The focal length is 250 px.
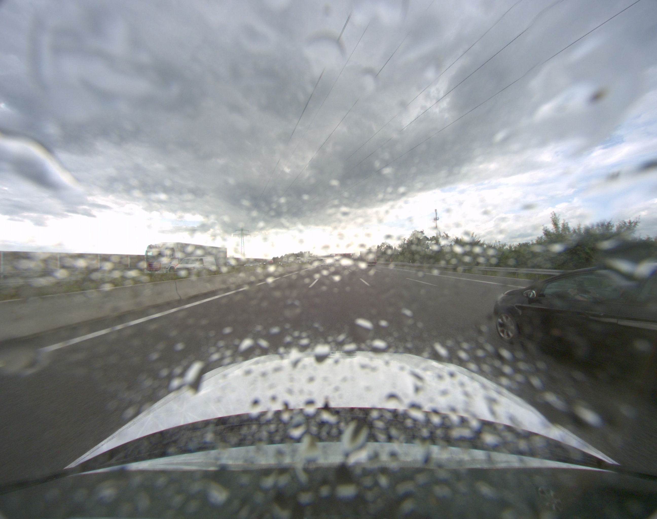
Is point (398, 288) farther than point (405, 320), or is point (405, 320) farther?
point (398, 288)

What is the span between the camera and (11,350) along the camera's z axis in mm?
4401

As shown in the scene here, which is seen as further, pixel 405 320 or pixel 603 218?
pixel 603 218

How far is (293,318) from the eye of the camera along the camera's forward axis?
6381mm

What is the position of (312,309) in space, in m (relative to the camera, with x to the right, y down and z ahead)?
(-0.65, 1.58, 7.71)

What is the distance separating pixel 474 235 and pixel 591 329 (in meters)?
42.0

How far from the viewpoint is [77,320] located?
19.7ft

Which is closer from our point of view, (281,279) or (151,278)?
(151,278)

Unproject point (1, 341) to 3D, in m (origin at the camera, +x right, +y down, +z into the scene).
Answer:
(-6.22, 1.55, 4.60)

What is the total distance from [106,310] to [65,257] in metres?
36.3

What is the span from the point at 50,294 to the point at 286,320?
5.99 m

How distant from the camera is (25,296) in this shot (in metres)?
6.03

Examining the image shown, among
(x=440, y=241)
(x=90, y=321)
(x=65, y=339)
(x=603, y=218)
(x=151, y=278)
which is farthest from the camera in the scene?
(x=440, y=241)

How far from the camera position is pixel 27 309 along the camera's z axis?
5.17 m

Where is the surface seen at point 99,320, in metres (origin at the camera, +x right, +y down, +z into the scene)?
(-6.16, 1.64, 6.48)

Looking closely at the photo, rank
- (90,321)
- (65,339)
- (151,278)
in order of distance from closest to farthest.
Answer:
1. (65,339)
2. (90,321)
3. (151,278)

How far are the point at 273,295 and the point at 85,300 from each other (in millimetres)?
5947

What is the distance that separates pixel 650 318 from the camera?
7.94 ft

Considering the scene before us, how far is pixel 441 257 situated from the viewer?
154 feet

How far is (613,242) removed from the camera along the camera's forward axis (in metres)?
18.0

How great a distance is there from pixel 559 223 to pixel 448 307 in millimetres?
19432

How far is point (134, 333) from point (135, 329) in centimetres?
45

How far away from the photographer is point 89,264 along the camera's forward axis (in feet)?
111
